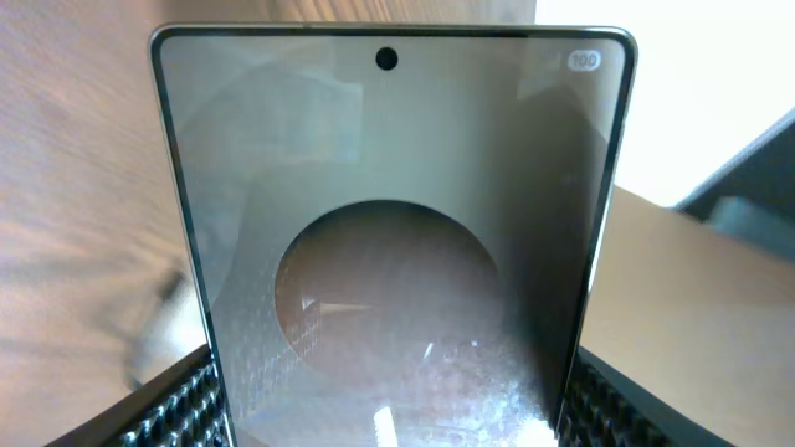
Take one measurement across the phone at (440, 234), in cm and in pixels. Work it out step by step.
Real span ≈ 8.0 cm
Edges: (185, 234), (600, 234)
Span in the image = 600 - 185 = 415 px
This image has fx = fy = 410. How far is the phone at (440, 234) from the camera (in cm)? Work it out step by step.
Depth = focal length × real span / span in the image = 410 × 8.0 / 415 = 7.9 cm
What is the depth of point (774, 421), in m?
0.76
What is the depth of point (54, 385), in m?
0.27
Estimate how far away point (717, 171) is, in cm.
73.6
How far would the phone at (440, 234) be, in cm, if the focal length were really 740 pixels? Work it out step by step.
Depth = focal length × real span / span in the image = 740 × 8.0 / 415 = 14.3 cm
